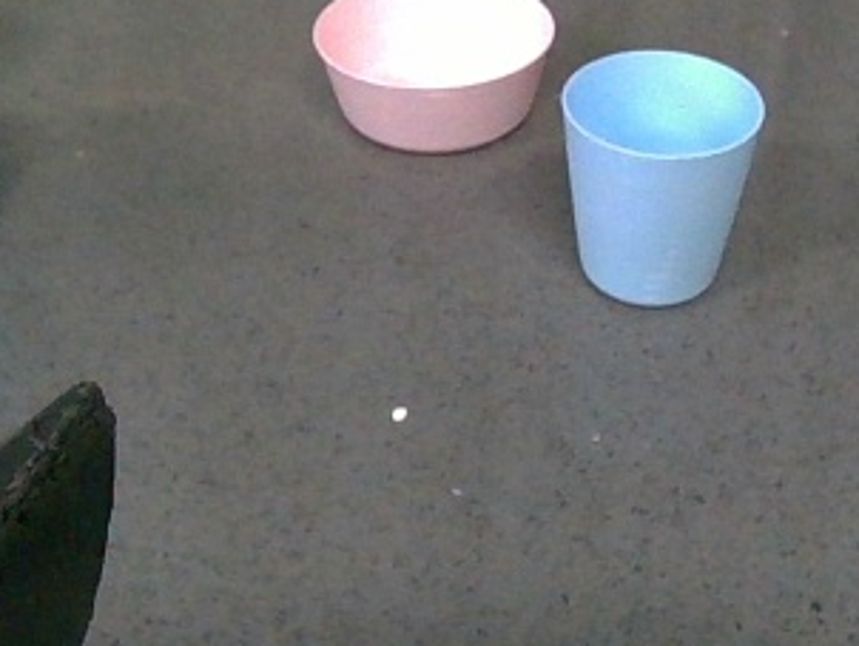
Operator: I'd like to know the width of the blue cup at [664, 126].
Robot: 0.067 m
Operator: How long do you think the blue cup at [664, 126] is?
Robot: 0.104 m
